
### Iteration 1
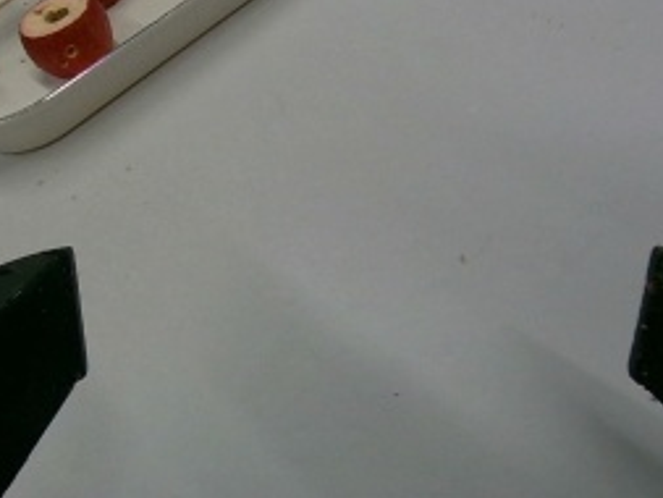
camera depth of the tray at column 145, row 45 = 18 centimetres.
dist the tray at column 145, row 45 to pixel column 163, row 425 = 12 centimetres.
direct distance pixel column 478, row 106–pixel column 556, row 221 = 4 centimetres.

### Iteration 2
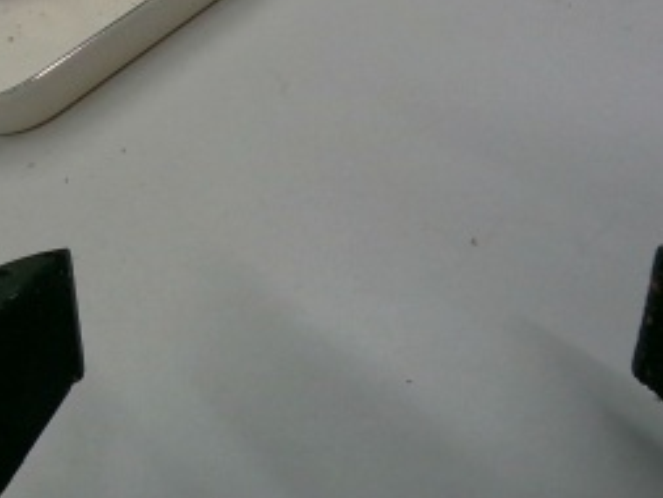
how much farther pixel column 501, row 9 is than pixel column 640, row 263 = 5 centimetres.
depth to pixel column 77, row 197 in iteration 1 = 17 centimetres.
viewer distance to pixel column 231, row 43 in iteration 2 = 19 centimetres.
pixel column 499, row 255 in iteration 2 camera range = 13 centimetres.
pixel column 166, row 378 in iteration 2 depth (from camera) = 12 centimetres.
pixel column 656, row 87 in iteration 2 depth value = 15 centimetres.
